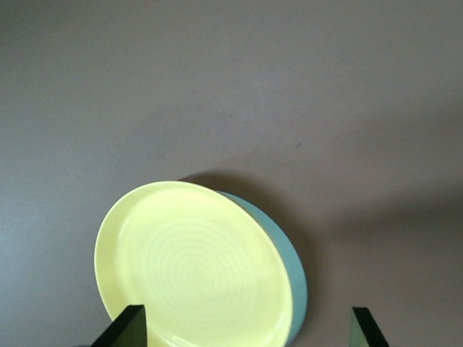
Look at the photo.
What about the green plate at pixel <296, 276>, within 20 cm of the jaw tips? Reply YES or NO.
YES
Question for the scene: gripper goes 8 cm ahead in its facing direction — is the yellow plate at pixel <193, 278> still beyond it? Reply YES or NO.
YES
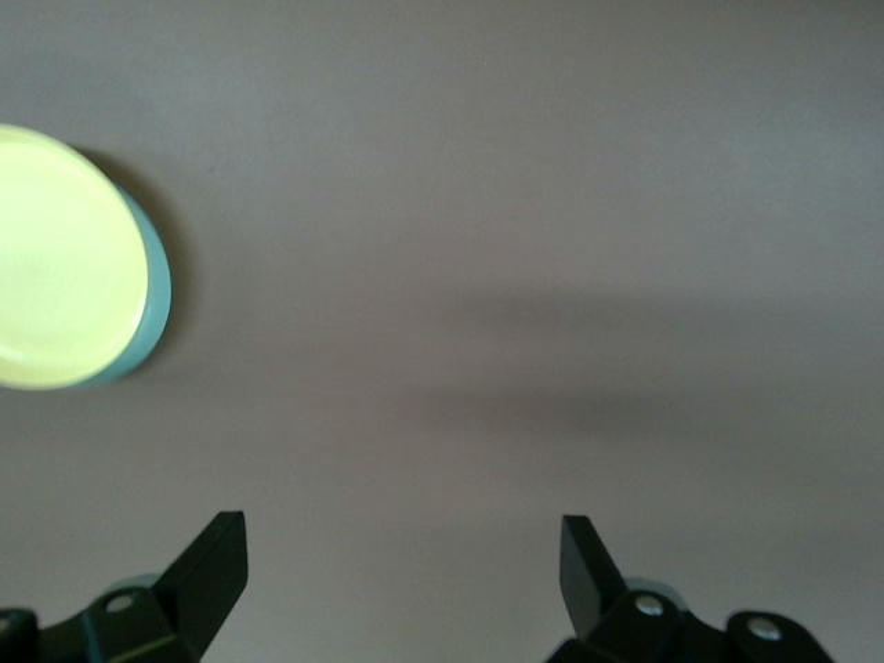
What about the yellow plate at pixel <57, 254>, within 30 cm of the jaw tips? Reply YES or NO.
NO
